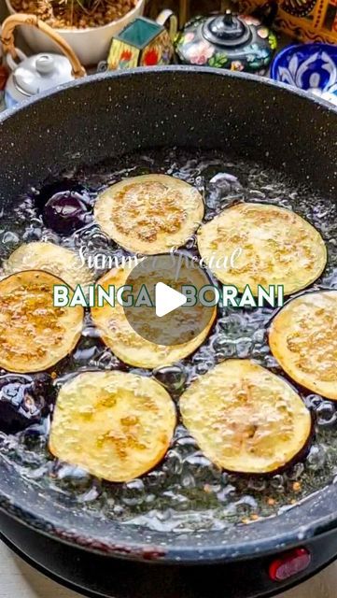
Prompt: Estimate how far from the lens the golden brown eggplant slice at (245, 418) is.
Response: Around 74.7 centimeters.

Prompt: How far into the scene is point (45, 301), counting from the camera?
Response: Somewhere near 79.0 centimeters.

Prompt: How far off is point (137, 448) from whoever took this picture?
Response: The depth is 73.1 centimeters.

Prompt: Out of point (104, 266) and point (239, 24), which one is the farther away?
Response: Point (239, 24) is the farther one.

